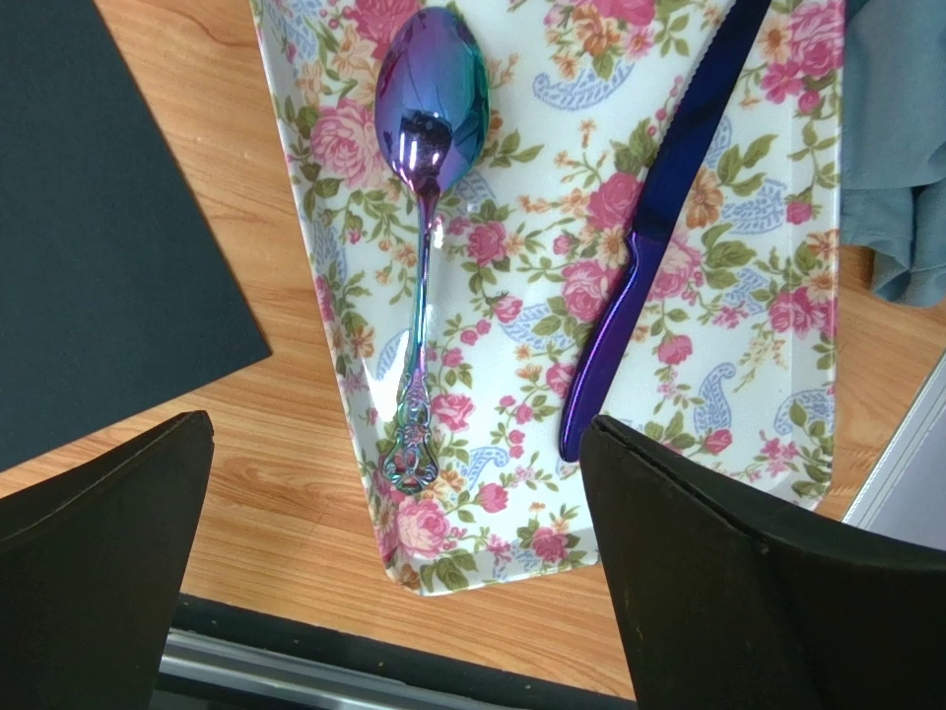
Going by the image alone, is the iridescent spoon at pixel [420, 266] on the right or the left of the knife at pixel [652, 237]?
left
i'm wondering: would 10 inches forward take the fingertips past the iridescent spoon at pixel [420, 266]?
Yes
